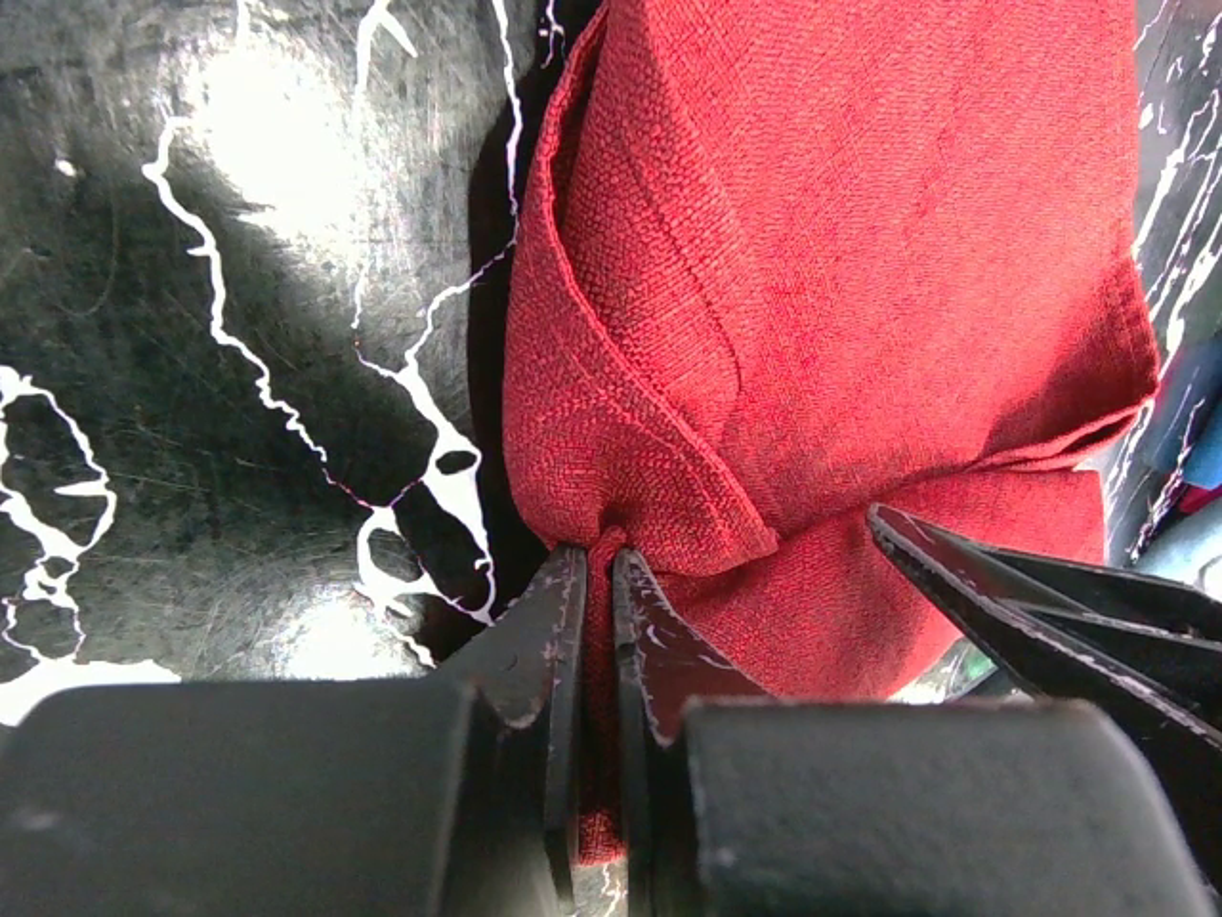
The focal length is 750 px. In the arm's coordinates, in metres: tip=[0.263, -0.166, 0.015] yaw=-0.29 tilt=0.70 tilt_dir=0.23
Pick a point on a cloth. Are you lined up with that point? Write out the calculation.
Cloth: pixel (825, 277)
Where the gripper would land if lowered vertically: (580, 540)
Error right in the image ≈ 0.062 m
Error up in the image ≈ 0.047 m
Image right, in the arm's axes = (cos(yaw), sin(yaw)) = (cos(-0.29), sin(-0.29)) = (0.958, -0.286)
Image up, in the arm's axes = (-sin(yaw), cos(yaw)) = (0.286, 0.958)
Move = error right * image right + error up * image up = 0.062 * (0.958, -0.286) + 0.047 * (0.286, 0.958) = (0.073, 0.027) m
New position = tip + move = (0.263, -0.166) + (0.073, 0.027) = (0.336, -0.139) m
Length of the move = sqrt(0.073^2 + 0.027^2) = 0.078 m
Lined up (within 0.02 m)? 0.078 >= 0.02, so no
